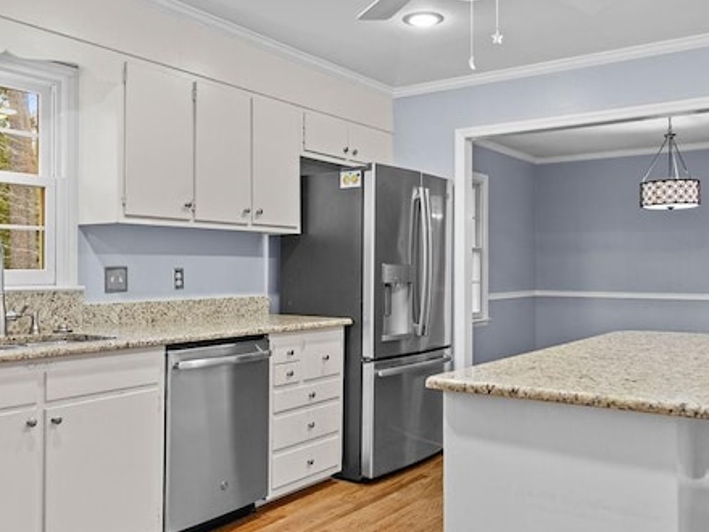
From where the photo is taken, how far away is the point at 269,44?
3870 millimetres

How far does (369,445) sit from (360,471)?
157 millimetres

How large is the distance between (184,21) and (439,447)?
2.87m

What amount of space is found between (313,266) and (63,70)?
1647 mm

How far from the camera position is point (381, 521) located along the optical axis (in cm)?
328

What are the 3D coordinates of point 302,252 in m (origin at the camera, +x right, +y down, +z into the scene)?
(-0.31, -0.08, 4.15)

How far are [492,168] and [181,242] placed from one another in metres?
3.67

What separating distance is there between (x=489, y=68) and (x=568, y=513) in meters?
3.24

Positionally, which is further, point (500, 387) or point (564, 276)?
point (564, 276)

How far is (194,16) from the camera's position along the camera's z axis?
11.3ft

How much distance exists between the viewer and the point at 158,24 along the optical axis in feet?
10.9

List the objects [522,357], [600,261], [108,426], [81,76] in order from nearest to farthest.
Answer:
[522,357] → [108,426] → [81,76] → [600,261]

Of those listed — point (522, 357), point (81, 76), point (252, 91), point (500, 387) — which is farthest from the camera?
point (252, 91)

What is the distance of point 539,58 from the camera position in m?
4.10

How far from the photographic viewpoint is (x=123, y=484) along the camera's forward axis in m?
2.73

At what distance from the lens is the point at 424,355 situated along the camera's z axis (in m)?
4.25

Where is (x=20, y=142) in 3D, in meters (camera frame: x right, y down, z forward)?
(-1.47, -0.54, 3.14)

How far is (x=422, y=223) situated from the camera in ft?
13.7

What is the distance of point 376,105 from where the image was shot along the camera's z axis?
15.5ft

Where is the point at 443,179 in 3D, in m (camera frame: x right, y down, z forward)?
(0.57, -0.54, 4.41)

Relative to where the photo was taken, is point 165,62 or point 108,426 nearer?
point 108,426

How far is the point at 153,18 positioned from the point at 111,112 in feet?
1.68
